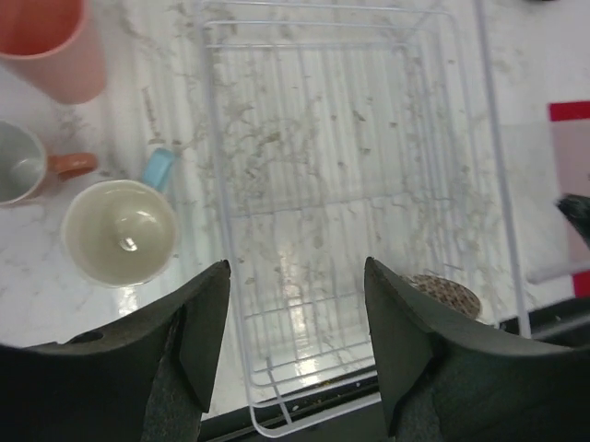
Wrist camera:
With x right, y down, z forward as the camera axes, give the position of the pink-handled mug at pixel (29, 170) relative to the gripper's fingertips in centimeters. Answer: (-26.2, -6.9, 19.9)
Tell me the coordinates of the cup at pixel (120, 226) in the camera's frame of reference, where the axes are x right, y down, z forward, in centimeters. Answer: (-15.1, 0.3, 30.2)
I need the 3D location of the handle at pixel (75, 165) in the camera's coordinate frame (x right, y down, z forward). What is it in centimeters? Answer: (-18.9, -4.8, 30.1)
